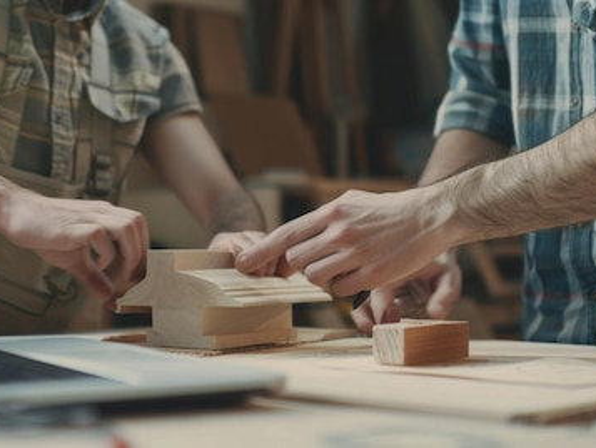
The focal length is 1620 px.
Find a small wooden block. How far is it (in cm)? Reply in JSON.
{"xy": [419, 341], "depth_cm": 116.1}
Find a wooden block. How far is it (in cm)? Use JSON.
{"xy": [216, 301], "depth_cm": 128.9}
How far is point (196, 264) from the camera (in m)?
1.337
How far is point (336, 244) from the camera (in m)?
1.333
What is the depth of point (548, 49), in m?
1.520
